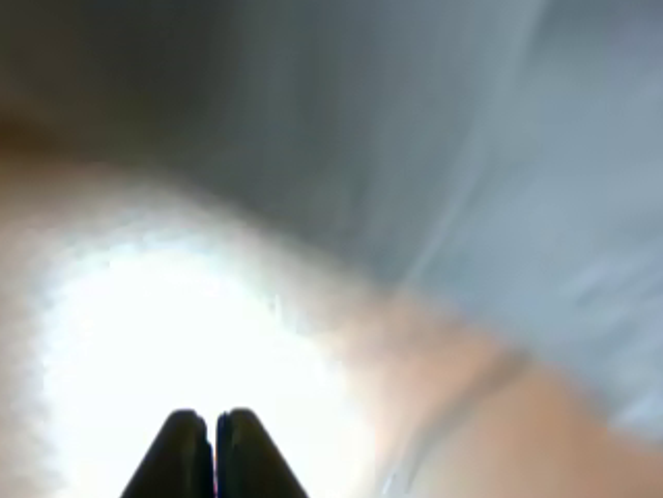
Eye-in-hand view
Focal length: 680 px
pixel (357, 382) camera distance:
178mm
pixel (446, 370) camera distance:
186mm
farther from viewpoint pixel (71, 399) vs pixel (415, 422):
pixel (415, 422)
